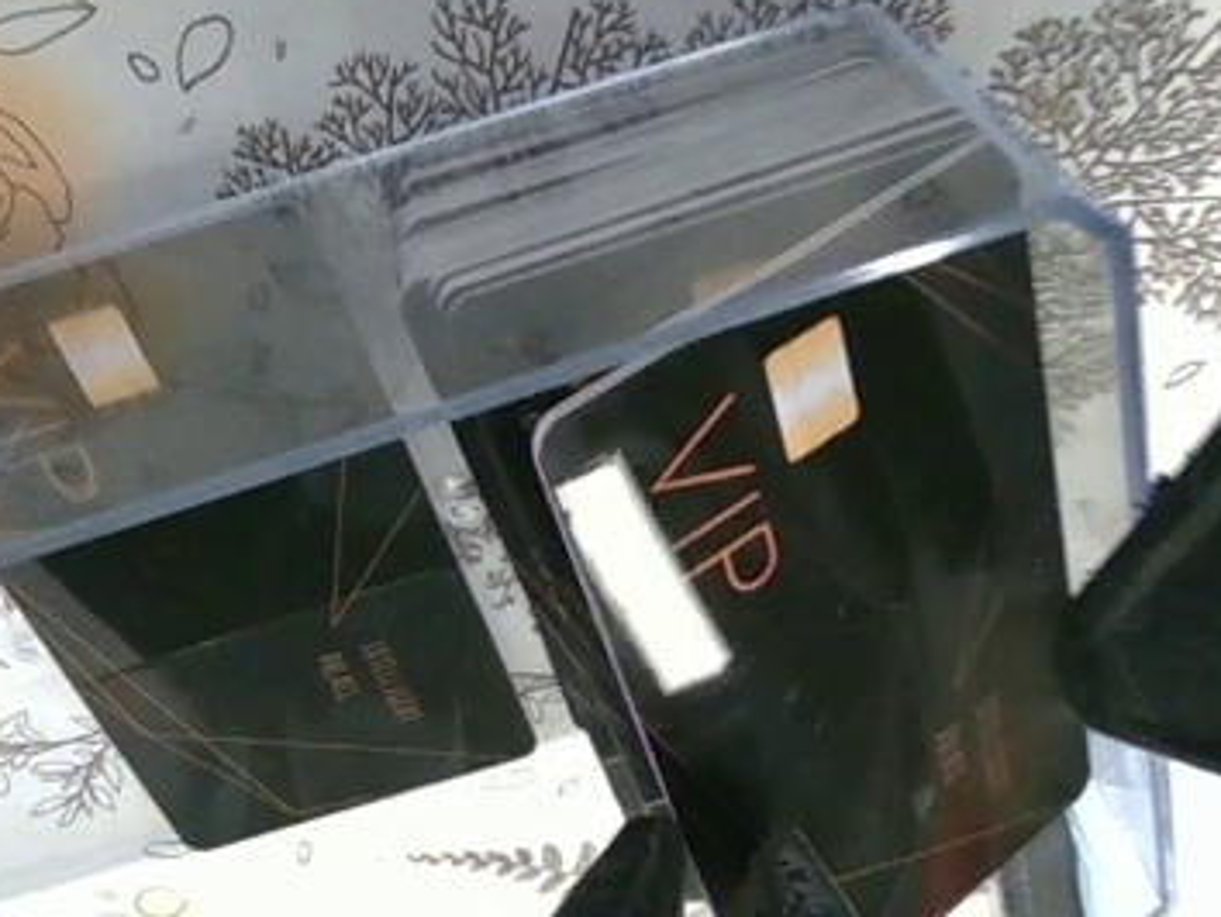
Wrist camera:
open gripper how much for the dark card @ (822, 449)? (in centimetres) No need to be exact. 5 cm, roughly.
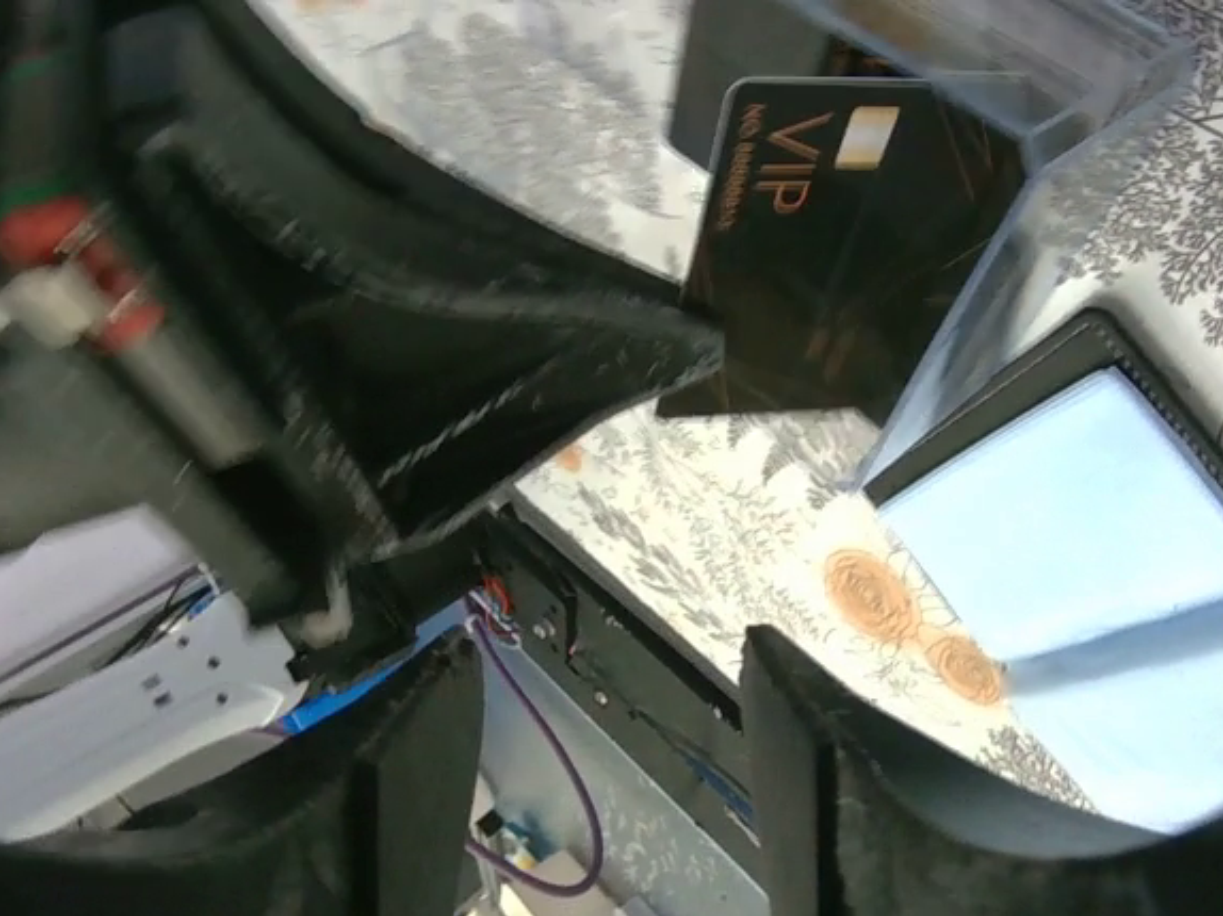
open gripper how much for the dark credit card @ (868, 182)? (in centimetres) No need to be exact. 5 cm, roughly.
